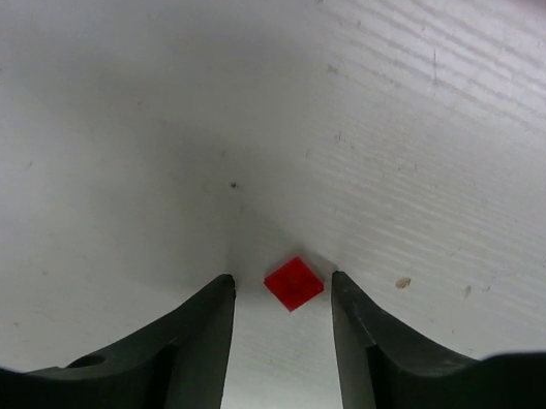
I'd like to know the width of the small flat red lego at <293, 281>. No need to be exact. Use a full sentence.
=> Edge to edge, the small flat red lego at <293, 281> spans 17 mm.
Give the depth of the small flat red lego at <293, 281> relative to the camera. No need to be exact. Use a full sentence.
=> The small flat red lego at <293, 281> sits 151 mm from the camera.
